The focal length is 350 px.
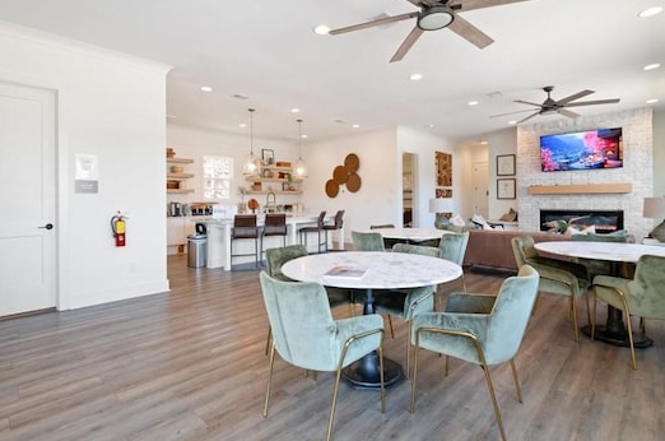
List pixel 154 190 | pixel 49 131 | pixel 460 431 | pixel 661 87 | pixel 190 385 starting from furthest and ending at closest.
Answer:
1. pixel 661 87
2. pixel 154 190
3. pixel 49 131
4. pixel 190 385
5. pixel 460 431

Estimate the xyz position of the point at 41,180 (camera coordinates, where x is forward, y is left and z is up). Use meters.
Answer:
(3.61, 3.18, 0.44)

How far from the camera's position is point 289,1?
2907 mm

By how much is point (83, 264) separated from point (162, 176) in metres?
1.37

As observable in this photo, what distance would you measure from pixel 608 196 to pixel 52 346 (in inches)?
383

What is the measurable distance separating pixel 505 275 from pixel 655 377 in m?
3.02

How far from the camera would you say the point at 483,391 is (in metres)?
2.31

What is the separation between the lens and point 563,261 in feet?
12.3

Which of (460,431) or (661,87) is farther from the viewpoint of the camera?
(661,87)

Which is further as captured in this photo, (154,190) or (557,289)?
(154,190)

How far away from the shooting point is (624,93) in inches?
238

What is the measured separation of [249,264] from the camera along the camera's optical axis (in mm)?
6400

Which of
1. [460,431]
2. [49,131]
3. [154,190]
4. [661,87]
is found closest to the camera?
[460,431]

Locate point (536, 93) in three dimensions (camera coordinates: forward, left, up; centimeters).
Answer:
(588, -344, 216)

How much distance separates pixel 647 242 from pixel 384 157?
513 centimetres

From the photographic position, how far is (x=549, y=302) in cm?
421

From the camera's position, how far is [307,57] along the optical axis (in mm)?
4142

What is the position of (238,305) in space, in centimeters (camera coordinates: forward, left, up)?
(406, 111, -98)

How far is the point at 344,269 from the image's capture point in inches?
89.4

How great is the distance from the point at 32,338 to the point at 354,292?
2890mm

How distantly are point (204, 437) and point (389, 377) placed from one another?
121 centimetres

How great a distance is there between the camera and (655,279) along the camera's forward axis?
256cm

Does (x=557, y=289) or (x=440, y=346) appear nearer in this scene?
(x=440, y=346)
